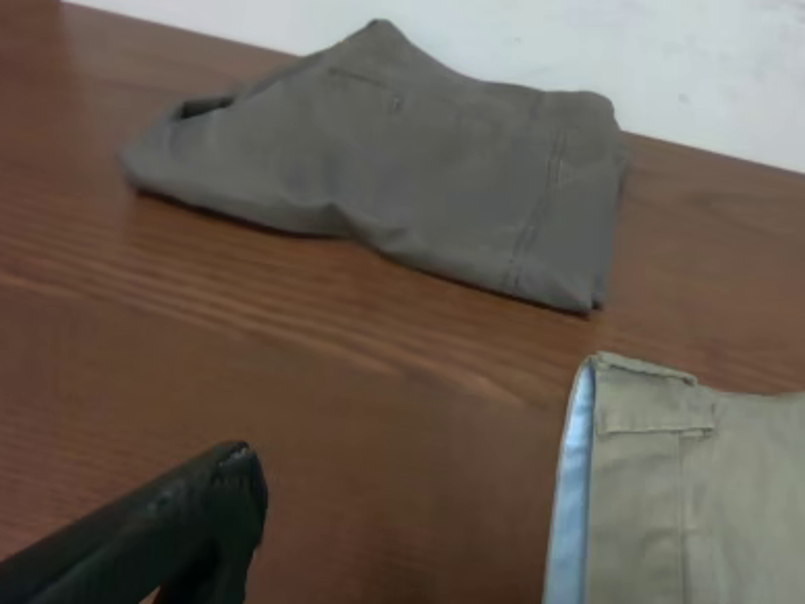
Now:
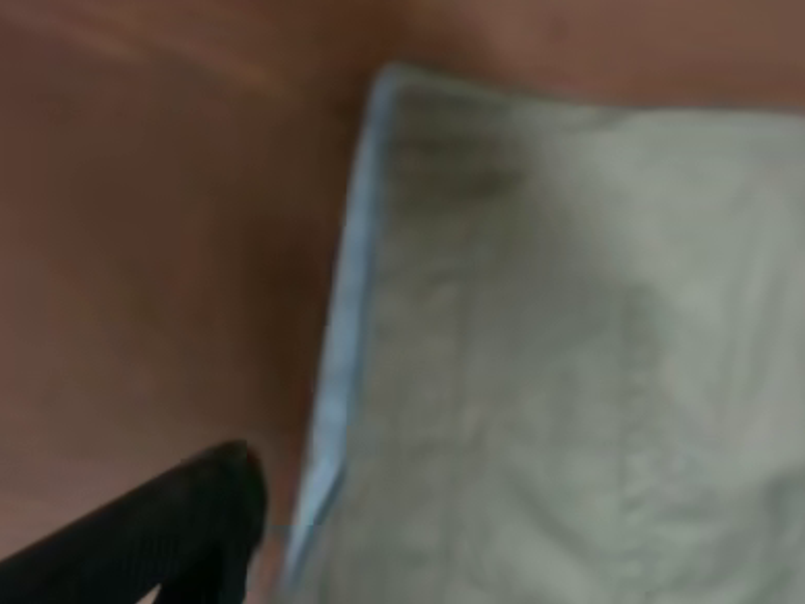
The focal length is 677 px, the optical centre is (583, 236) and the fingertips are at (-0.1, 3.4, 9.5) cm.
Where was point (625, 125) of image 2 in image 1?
[797, 399]
